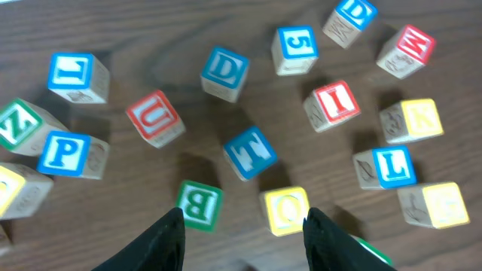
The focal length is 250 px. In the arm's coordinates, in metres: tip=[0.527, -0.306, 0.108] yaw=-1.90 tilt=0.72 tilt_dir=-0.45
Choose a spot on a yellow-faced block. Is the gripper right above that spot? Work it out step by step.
Yellow-faced block: at (285, 202)
Spot straight below the gripper: (227, 211)
Gap right in the image: about 0.039 m
Gap up in the image: about 0.008 m
Image right, in the arm's axes = (cos(yaw), sin(yaw)) = (cos(-1.90), sin(-1.90)) = (-0.323, -0.946)
Image up, in the arm's axes = (-sin(yaw), cos(yaw)) = (0.946, -0.323)
Move = gap right * image right + gap up * image up = 0.039 * (-0.323, -0.946) + 0.008 * (0.946, -0.323) = (-0.005, -0.039) m
New position = tip + move = (0.527, -0.306) + (-0.005, -0.039) = (0.522, -0.345) m
Distance to move = sqrt((-0.005)^2 + (-0.039)^2) = 0.039 m
Lined up (within 0.02 m)? 0.039 >= 0.02, so no
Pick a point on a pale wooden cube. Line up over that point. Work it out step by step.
Pale wooden cube: at (25, 187)
Spot straight below the gripper: (227, 211)
Gap right in the image: about -0.139 m
Gap up in the image: about 0.016 m
Image right, in the arm's axes = (cos(yaw), sin(yaw)) = (cos(-1.90), sin(-1.90)) = (-0.323, -0.946)
Image up, in the arm's axes = (-sin(yaw), cos(yaw)) = (0.946, -0.323)
Move = gap right * image right + gap up * image up = -0.139 * (-0.323, -0.946) + 0.016 * (0.946, -0.323) = (0.060, 0.126) m
New position = tip + move = (0.527, -0.306) + (0.060, 0.126) = (0.587, -0.180) m
Distance to move = sqrt(0.060^2 + 0.126^2) = 0.140 m
Lined up before the move (within 0.02 m)? 0.140 >= 0.02, so no
